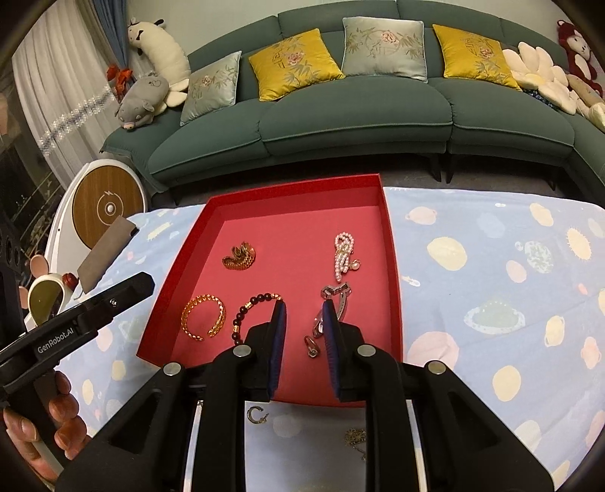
As far as I can tell, the spot at 180,101 is 1102 mm from the camera.
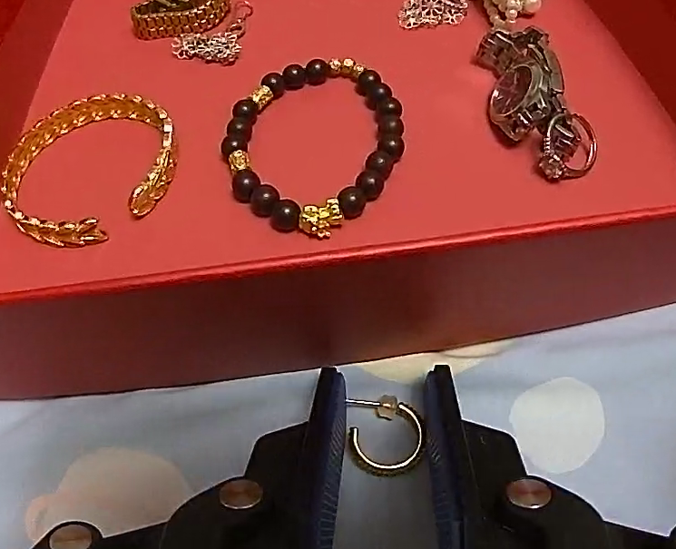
As far as I can tell, the spot at 129,507 is 115 mm from the camera.
